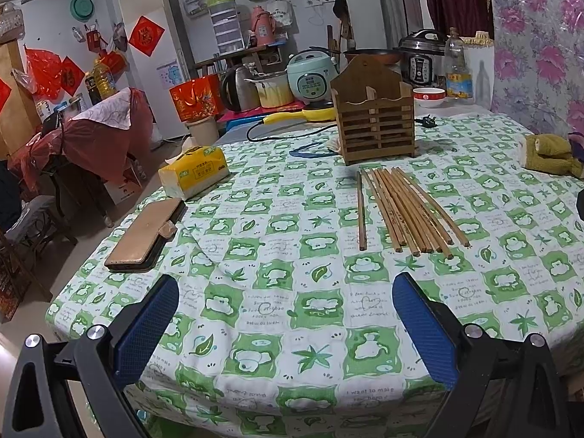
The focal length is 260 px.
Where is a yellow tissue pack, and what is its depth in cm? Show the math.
Position in the image: (199, 168)
Opposite edges: (182, 152), (204, 190)
Apparent span = sqrt((204 - 182)^2 + (190 - 152)^2) = 44 px
Actual span: about 8.4 cm
Distance from the camera = focal length * actual span / apparent span = 260 * 8.4 / 44 = 49.6 cm
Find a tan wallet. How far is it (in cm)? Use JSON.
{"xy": [136, 251], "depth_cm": 32.0}
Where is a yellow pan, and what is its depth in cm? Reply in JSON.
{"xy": [324, 114], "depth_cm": 79.6}
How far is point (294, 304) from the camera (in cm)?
22.9
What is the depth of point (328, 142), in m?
0.544
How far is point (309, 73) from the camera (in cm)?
95.1
